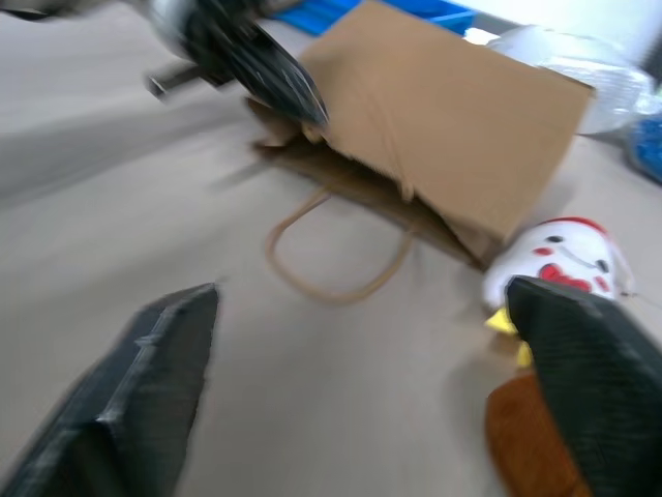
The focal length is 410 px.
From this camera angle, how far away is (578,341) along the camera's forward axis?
7.5 centimetres

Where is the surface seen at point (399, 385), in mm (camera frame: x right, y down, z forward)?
(36, 67, 198)

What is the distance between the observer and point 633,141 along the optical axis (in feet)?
1.46

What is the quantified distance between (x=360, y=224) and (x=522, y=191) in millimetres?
107

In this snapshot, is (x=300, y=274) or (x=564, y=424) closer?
(x=564, y=424)

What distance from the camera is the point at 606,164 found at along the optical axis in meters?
0.43

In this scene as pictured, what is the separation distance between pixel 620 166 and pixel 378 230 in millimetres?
325

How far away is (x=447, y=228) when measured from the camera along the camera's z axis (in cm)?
28.7

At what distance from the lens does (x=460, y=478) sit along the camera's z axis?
170 millimetres

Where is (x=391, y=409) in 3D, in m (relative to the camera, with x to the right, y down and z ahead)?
(0.031, 0.074, 0.188)

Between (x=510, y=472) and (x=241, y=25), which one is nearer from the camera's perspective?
(x=510, y=472)

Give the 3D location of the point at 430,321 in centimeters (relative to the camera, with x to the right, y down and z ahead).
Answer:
(6.0, 4.1, 23.2)

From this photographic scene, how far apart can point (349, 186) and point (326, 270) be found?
0.270ft

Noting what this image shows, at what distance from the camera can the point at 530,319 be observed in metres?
0.09

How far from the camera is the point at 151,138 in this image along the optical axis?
1.042 ft

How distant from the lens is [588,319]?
7.2 cm

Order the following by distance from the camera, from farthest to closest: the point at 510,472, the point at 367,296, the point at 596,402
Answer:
the point at 367,296, the point at 510,472, the point at 596,402

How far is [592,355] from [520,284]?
0.089 ft

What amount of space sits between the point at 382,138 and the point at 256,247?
4.59 inches

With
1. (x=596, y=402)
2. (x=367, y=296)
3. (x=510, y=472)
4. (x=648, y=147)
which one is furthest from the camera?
(x=648, y=147)

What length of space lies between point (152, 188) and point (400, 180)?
16.8 cm

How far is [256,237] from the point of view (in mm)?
256

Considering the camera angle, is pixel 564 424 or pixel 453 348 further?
pixel 453 348
